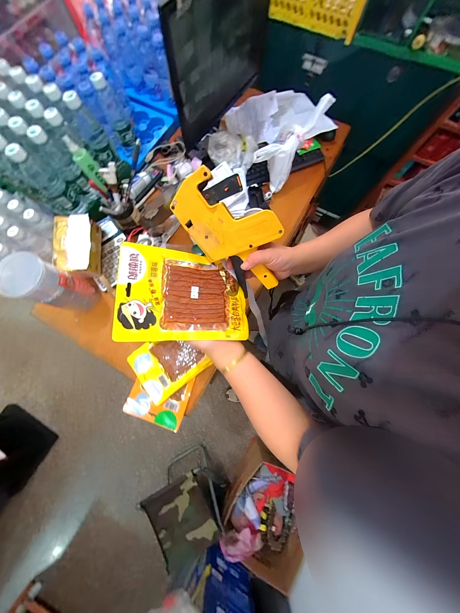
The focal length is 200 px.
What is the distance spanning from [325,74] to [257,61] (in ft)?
1.108

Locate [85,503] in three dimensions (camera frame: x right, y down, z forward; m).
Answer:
(-0.807, 1.101, 1.099)

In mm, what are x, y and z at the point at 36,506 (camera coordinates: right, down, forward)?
(-1090, 1126, 1106)

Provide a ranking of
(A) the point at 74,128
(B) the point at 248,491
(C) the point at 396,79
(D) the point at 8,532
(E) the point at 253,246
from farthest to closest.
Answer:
(D) the point at 8,532 > (B) the point at 248,491 > (C) the point at 396,79 > (A) the point at 74,128 > (E) the point at 253,246

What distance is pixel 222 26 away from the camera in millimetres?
460

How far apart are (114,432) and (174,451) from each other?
38.3cm

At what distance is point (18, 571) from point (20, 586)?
6.1 cm

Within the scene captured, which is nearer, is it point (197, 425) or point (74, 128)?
point (74, 128)

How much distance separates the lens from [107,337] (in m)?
0.577

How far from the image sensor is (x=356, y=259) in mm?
252

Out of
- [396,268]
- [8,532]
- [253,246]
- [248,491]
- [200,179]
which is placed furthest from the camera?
[8,532]

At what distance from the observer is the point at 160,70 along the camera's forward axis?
0.669 meters

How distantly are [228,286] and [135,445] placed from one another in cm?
132.2

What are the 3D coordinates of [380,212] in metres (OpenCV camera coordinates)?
(0.247, -0.155, 0.324)

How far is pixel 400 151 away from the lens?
0.868 m

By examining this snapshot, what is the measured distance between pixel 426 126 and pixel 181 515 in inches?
74.63

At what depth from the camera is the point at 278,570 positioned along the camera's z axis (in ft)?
2.774

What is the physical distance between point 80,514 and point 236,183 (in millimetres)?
1756

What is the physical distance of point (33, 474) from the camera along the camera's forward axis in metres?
1.136

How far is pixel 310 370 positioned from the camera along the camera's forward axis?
0.830ft

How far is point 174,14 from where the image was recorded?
15.72 inches

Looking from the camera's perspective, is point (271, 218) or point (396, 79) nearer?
point (271, 218)

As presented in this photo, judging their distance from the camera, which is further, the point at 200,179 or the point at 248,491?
the point at 248,491
